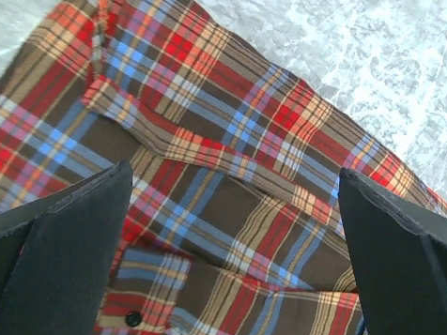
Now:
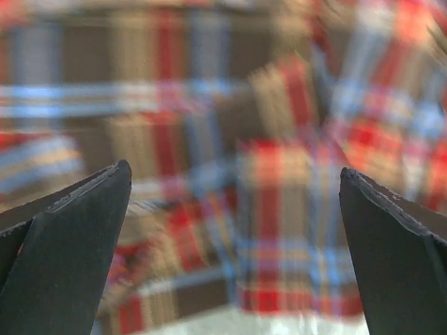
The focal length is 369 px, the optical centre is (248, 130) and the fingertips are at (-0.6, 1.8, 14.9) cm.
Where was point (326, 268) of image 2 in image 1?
out of view
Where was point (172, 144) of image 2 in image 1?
[244, 307]
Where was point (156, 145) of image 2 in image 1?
[234, 302]
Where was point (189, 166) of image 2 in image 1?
out of view
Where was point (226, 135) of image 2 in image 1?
[279, 322]
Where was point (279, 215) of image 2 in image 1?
out of view
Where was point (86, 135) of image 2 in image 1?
[199, 267]
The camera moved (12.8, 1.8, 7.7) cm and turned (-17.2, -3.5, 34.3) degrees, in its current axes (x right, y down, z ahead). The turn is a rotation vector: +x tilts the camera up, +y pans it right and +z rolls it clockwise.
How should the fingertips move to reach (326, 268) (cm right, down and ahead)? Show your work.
Same point in image 1: out of view, so can't triangulate
Estimated depth ≈ 26.7 cm
Right of the camera = (x - centre x) · depth / focal length = (326 - 248) · 26.7 / 369 = 5.6 cm
Down from the camera = (y - centre y) · depth / focal length = (268 - 130) · 26.7 / 369 = 10.0 cm
Offset = (right, down, depth) - fingertips = (5.6, 10.0, 26.7) - (-0.6, 1.8, 14.9) = (6.2, 8.2, 11.8) cm
Between the fingers? no
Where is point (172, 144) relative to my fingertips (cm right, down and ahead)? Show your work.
Same point in image 1: (244, 307)
Lens distortion: small
Corrected for the turn = (244, 307) rotated by (17.2, 3.5, -34.3) degrees = (327, 159)
Parallax in x = 327 - 172 = 155 px
Pixels from centre = 327 - 248 = 79 px
Depth = (focal length · move right - pixels from centre · move ahead) / parallax = (369 · 12.8 - 79 · 7.7) / 155 = (4723.2 - 608.3) / 155 = 4114.9 / 155 = 26.5 cm
Right of the camera = (x - centre x) · depth / focal length = (172 - 248) · 26.5 / 369 = -5.5 cm
Down from the camera = (y - centre y) · depth / focal length = (144 - 130) · 26.5 / 369 = 1.0 cm
Offset = (right, down, depth) - fingertips = (-5.5, 1.0, 26.5) - (-0.6, 1.8, 14.9) = (-4.9, -0.8, 11.6) cm
Between the fingers? no
